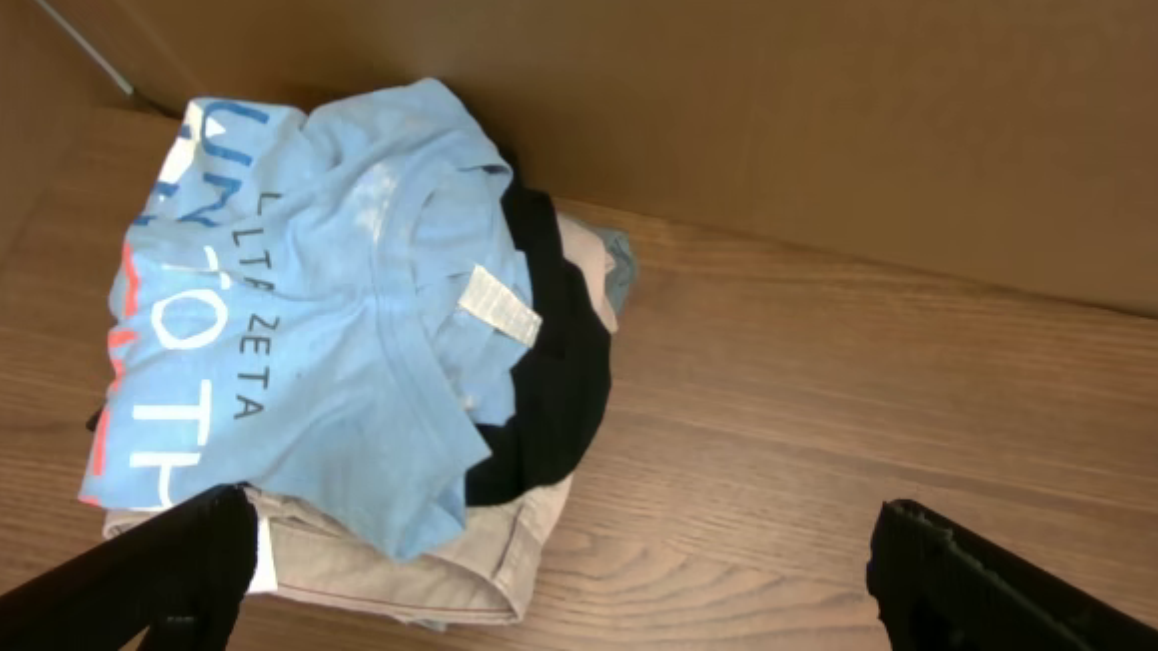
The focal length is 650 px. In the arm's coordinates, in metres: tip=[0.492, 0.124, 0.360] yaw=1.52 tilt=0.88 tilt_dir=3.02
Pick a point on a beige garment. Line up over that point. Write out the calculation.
Beige garment: at (466, 584)
Spot straight below the gripper: (519, 564)
Gap right in the image ≈ -0.030 m
Gap up in the image ≈ -0.011 m
Image right, in the arm's axes = (cos(yaw), sin(yaw)) = (cos(1.52), sin(1.52)) = (0.051, 0.999)
Image up, in the arm's axes = (-sin(yaw), cos(yaw)) = (-0.999, 0.051)
Move = gap right * image right + gap up * image up = -0.030 * (0.051, 0.999) + (-0.011) * (-0.999, 0.051) = (0.009, -0.031) m
New position = tip + move = (0.492, 0.124) + (0.009, -0.031) = (0.501, 0.093) m
Length of the move = sqrt(0.009^2 + (-0.031)^2) = 0.032 m
Lined up before moving (within 0.02 m)? 0.032 >= 0.02, so no
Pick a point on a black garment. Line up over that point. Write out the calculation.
Black garment: at (540, 442)
Spot straight below the gripper: (519, 564)
Gap right in the image ≈ 0.009 m
Gap up in the image ≈ 0.063 m
Image right, in the arm's axes = (cos(yaw), sin(yaw)) = (cos(1.52), sin(1.52)) = (0.051, 0.999)
Image up, in the arm's axes = (-sin(yaw), cos(yaw)) = (-0.999, 0.051)
Move = gap right * image right + gap up * image up = 0.009 * (0.051, 0.999) + 0.063 * (-0.999, 0.051) = (-0.062, 0.012) m
New position = tip + move = (0.492, 0.124) + (-0.062, 0.012) = (0.430, 0.136) m
Length of the move = sqrt((-0.062)^2 + 0.012^2) = 0.063 m
Lined up before moving (within 0.02 m)? 0.063 >= 0.02, so no
